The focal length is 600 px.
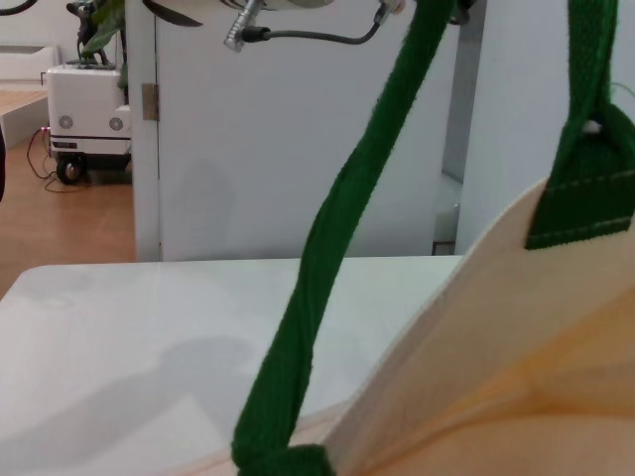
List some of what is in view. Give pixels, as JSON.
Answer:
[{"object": "strap", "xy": [328, 248]}]

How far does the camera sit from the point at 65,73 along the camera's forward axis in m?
3.03

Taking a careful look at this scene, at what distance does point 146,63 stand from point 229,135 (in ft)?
0.47

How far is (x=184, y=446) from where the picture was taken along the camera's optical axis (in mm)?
479

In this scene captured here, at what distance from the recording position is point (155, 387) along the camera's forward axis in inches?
21.86

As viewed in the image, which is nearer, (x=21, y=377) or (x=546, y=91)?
(x=21, y=377)

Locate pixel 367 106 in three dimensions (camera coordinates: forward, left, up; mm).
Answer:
(888, -64, 196)

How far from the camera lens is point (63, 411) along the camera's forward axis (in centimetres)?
51.7

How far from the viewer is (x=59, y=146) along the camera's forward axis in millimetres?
3142

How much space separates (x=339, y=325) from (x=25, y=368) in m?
0.32

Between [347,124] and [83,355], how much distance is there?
1.608 feet

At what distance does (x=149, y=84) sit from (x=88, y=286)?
0.28m

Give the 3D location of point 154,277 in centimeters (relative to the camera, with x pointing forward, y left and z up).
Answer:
(79.2, 22.3, -5.0)

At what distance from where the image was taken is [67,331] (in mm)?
645

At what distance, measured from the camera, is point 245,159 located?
87.5 centimetres

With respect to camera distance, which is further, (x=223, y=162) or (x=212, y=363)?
(x=223, y=162)

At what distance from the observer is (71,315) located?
68.0 centimetres
